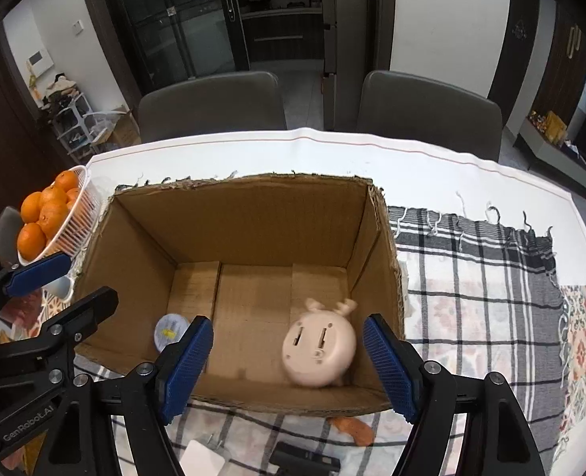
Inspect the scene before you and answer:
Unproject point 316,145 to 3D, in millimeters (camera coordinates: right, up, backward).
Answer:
(44, 169, -426)

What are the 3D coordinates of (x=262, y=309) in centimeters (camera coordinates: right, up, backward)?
(-3.4, -8.0, -26.6)

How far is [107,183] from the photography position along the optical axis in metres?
0.442

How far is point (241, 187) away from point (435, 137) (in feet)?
1.571

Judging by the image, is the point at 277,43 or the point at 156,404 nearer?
the point at 156,404

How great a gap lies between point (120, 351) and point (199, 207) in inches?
6.38

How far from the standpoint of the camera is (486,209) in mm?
331

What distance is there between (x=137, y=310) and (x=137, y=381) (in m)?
0.192

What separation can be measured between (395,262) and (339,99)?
1.554 metres

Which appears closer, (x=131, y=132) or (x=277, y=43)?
(x=131, y=132)

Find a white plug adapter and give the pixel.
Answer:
(202, 467)

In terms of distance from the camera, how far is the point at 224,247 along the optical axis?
259 millimetres

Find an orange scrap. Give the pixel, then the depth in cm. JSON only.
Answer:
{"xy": [353, 425], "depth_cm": 18.7}

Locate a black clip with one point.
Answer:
(303,467)

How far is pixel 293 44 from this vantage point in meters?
2.307

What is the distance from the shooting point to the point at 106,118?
1.112m

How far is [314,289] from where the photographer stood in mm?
269

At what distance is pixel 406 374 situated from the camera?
0.067 meters

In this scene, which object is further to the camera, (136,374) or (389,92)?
(389,92)

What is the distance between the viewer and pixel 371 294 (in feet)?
0.594
